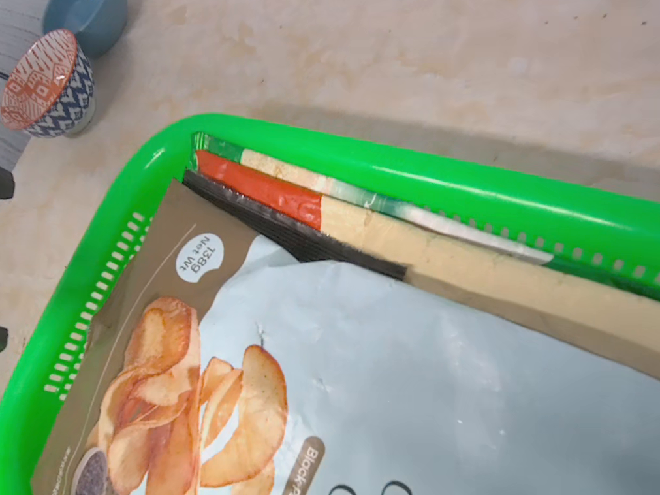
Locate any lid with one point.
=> I can't see the lid here.
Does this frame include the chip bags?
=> Yep
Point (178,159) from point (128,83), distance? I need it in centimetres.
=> About 25.7 cm
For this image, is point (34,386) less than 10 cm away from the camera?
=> Nope
